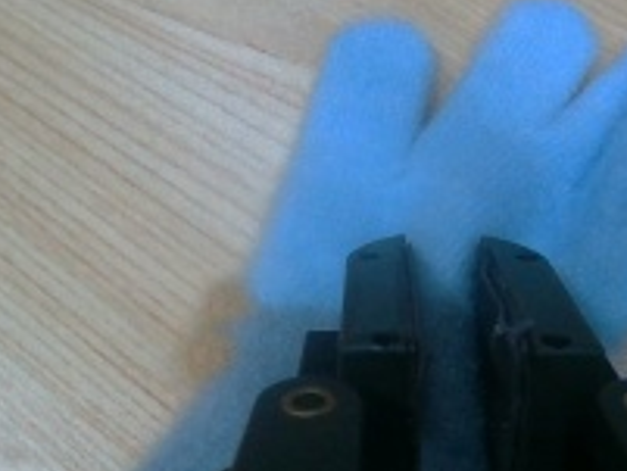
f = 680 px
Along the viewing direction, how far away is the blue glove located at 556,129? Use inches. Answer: 4.2 inches
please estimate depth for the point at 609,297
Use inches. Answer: 3.7 inches
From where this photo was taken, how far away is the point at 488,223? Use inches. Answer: 3.9 inches
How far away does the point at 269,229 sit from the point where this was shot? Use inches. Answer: 4.4 inches
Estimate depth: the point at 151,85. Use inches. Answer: 5.4 inches
